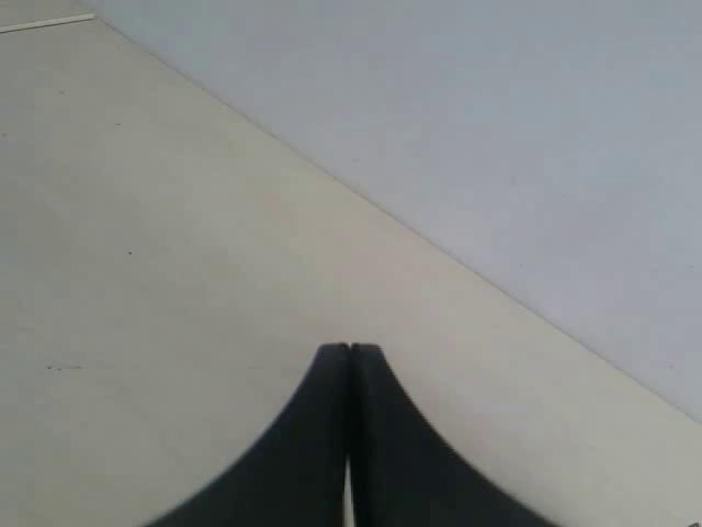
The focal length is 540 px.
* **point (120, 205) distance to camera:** 41.8 centimeters
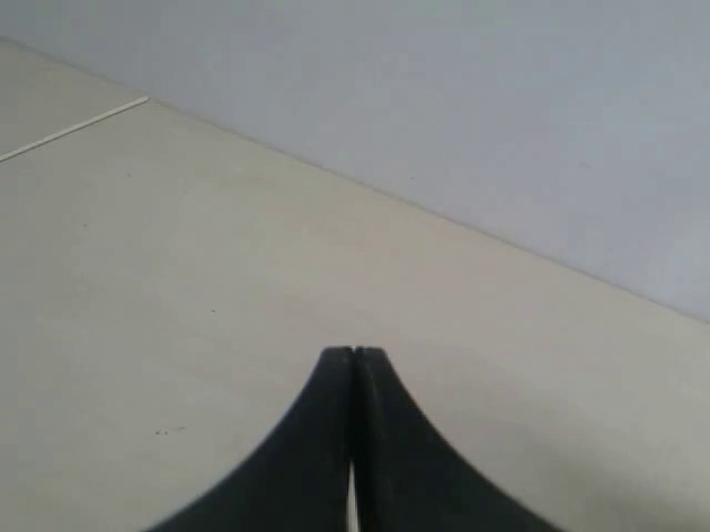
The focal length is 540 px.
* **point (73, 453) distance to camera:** 28.6 centimeters
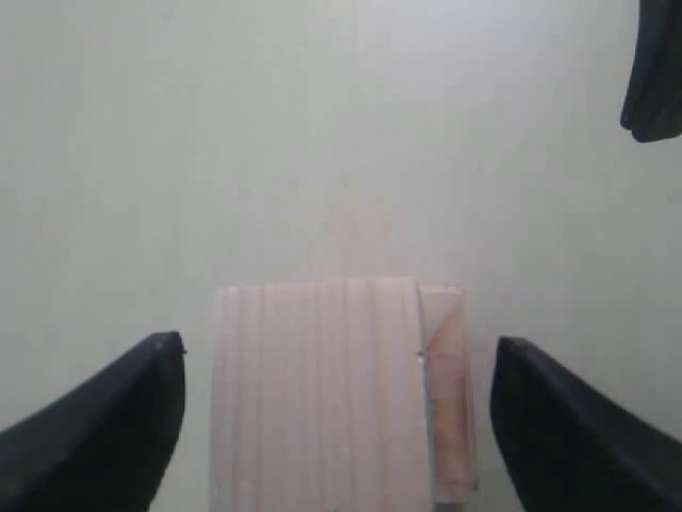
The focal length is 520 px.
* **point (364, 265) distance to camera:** 31.6 centimeters
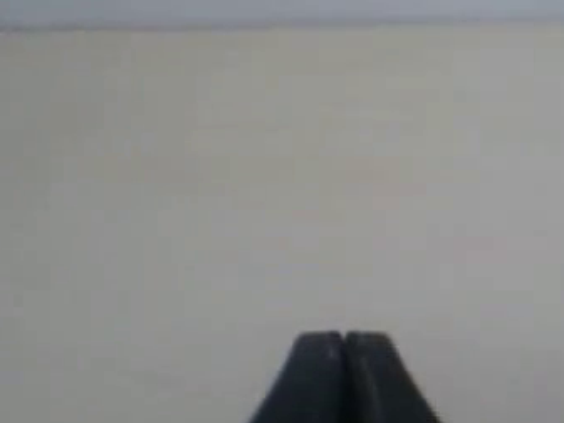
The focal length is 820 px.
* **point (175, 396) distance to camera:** 47.2 centimeters
